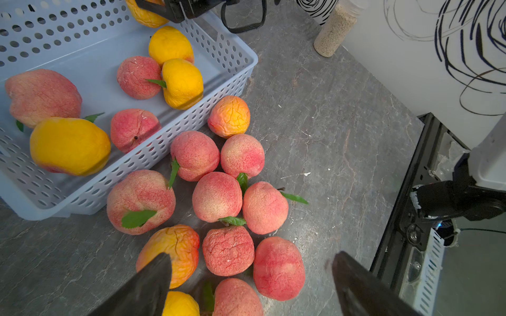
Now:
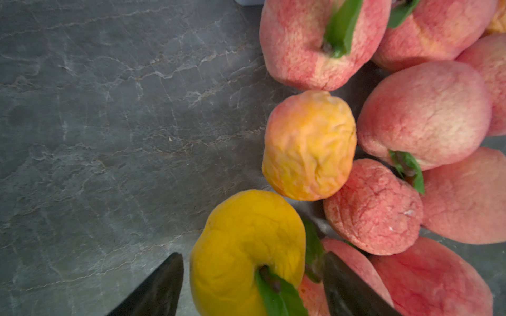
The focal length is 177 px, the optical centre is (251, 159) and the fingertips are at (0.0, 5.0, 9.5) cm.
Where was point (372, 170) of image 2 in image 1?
[208, 239]
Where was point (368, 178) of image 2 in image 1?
[207, 245]
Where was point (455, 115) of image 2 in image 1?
[211, 203]
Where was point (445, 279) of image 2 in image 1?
[267, 259]
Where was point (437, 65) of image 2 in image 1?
[200, 184]
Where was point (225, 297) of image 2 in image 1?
out of view
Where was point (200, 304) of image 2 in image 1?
out of view
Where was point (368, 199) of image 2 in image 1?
[209, 258]
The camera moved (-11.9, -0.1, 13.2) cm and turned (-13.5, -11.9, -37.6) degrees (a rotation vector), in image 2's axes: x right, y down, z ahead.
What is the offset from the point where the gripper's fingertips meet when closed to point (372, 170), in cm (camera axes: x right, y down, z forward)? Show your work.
In image 1: (208, 239)
Lens distortion: small
Without the rotation = (208, 239) rotated by (13.5, 11.9, 37.6) degrees = (222, 166)
Parallax in x = 222 - 372 = -150 px
Pixels from centre = 222 - 251 = -29 px
Depth = (focal length * move right - pixels from centre * move ahead) / parallax = (177 * (-11.9) - (-29) * 13.2) / (-150) = (-2106.3 - (-382.8)) / (-150) = -1723.5 / (-150) = 11.5 cm
Right of the camera = (x - centre x) * depth / focal length = (372 - 251) * 11.5 / 177 = 7.9 cm
Down from the camera = (y - centre y) * depth / focal length = (170 - 159) * 11.5 / 177 = 0.7 cm
From the fingertips = (right, down, depth) - fingertips = (7.9, 0.7, 11.5) - (0.0, 5.0, 9.5) = (7.9, -4.3, 2.0) cm
Between the fingers? no
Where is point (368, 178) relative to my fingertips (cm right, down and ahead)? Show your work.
In image 1: (207, 245)
Lens distortion: small
Without the rotation = (207, 245) rotated by (13.5, 11.9, 37.6) degrees = (218, 170)
Parallax in x = 218 - 368 = -150 px
Pixels from centre = 218 - 251 = -33 px
Depth = (focal length * move right - pixels from centre * move ahead) / parallax = (177 * (-11.9) - (-33) * 13.2) / (-150) = (-2106.3 - (-435.6)) / (-150) = -1670.7 / (-150) = 11.1 cm
Right of the camera = (x - centre x) * depth / focal length = (368 - 251) * 11.1 / 177 = 7.3 cm
Down from the camera = (y - centre y) * depth / focal length = (178 - 159) * 11.1 / 177 = 1.2 cm
From the fingertips = (right, down, depth) - fingertips = (7.3, 1.2, 11.1) - (0.0, 5.0, 9.5) = (7.3, -3.8, 1.6) cm
Between the fingers? no
